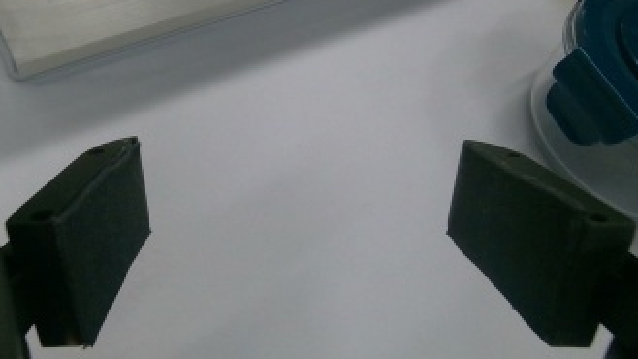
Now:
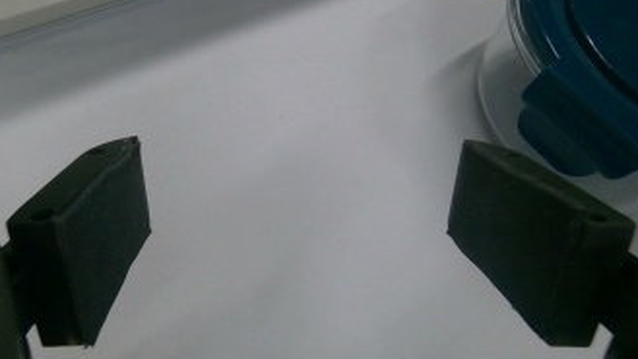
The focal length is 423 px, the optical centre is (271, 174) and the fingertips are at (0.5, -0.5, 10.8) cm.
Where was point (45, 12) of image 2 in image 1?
[88, 48]
